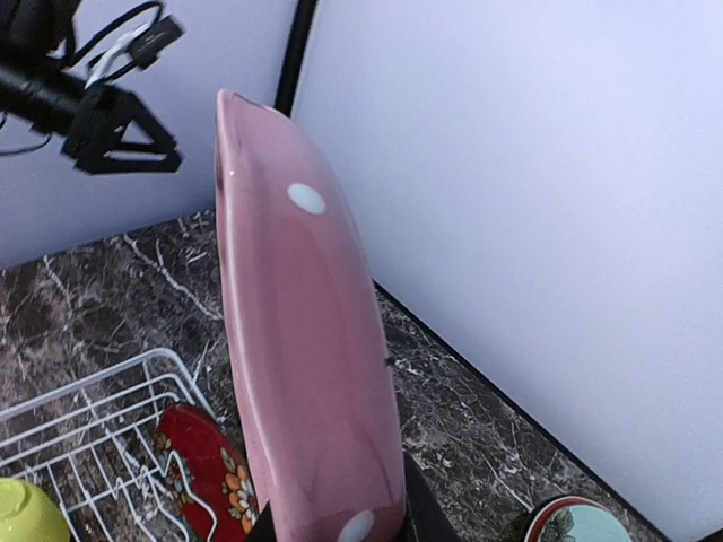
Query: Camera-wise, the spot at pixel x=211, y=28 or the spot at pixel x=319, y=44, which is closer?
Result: the spot at pixel x=211, y=28
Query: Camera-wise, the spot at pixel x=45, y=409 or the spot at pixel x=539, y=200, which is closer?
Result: the spot at pixel x=45, y=409
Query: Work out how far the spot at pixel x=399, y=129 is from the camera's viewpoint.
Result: 0.621 m
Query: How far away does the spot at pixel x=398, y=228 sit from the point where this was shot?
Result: 0.684 m
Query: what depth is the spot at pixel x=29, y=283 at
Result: 0.483 m
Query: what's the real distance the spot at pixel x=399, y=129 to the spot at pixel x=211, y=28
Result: 0.384 m
